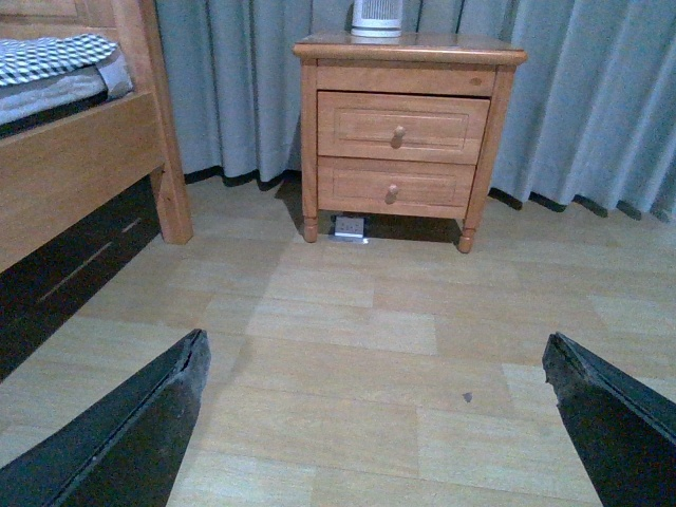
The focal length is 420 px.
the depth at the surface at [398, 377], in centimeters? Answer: 75.5 centimeters
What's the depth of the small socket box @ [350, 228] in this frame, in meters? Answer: 1.148 meters
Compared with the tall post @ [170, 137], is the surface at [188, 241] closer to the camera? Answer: no
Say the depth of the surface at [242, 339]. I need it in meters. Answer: 0.832 meters
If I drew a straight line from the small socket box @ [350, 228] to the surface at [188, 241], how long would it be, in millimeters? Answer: 439 millimeters
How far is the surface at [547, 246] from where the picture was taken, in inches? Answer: 45.0 inches
